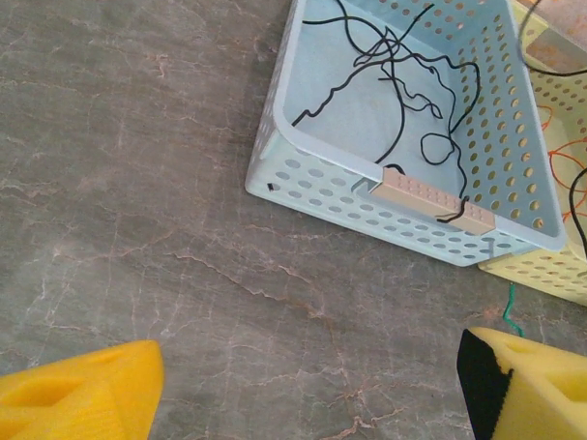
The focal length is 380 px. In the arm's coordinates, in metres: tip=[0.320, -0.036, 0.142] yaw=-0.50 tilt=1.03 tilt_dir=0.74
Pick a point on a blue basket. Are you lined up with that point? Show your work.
Blue basket: pixel (314, 168)
Where the gripper would land if lowered vertically: (193, 382)
Gap right in the picture: about 0.040 m
Gap up in the picture: about 0.107 m
Picture right, in the arm's axes = (cos(yaw), sin(yaw)) = (cos(-0.50), sin(-0.50)) = (0.878, -0.479)
Picture up, in the arm's axes = (-sin(yaw), cos(yaw)) = (0.479, 0.878)
Move = gap right * picture right + gap up * picture up = 0.040 * (0.878, -0.479) + 0.107 * (0.479, 0.878) = (0.086, 0.075) m
New position = tip + move = (0.320, -0.036) + (0.086, 0.075) = (0.406, 0.039) m
Length of the move = sqrt(0.086^2 + 0.075^2) = 0.114 m
Lined up (within 0.02 m)? 0.114 >= 0.02, so no
